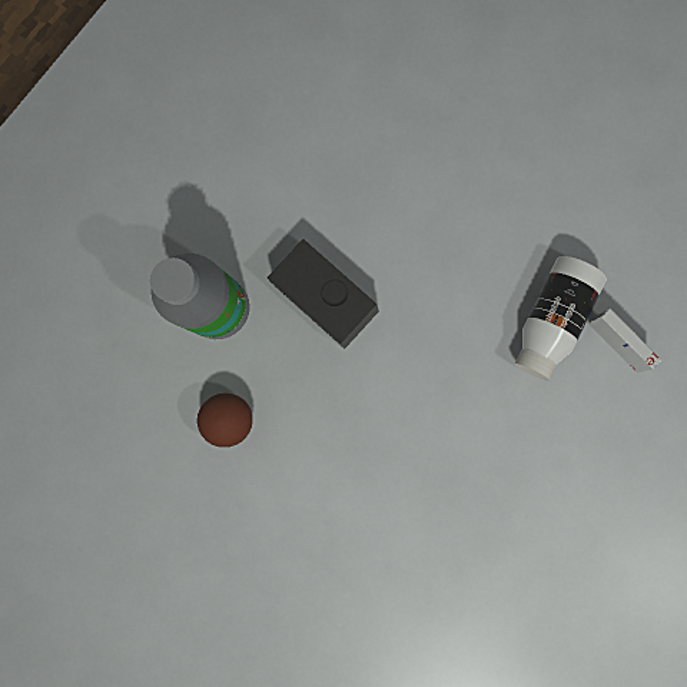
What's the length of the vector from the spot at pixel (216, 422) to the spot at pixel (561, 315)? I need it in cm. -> 28cm
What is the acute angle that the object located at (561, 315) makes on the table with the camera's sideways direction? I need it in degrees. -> 63°
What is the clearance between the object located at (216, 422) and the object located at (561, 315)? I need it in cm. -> 21cm
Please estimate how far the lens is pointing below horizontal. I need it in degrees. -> 82°
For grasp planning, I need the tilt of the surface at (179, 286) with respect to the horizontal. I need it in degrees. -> 0°
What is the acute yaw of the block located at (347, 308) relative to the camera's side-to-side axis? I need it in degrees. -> 42°
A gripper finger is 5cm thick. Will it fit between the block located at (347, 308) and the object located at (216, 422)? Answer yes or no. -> Yes
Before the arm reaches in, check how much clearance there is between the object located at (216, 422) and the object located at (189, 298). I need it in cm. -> 5cm
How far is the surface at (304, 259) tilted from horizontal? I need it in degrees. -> 0°
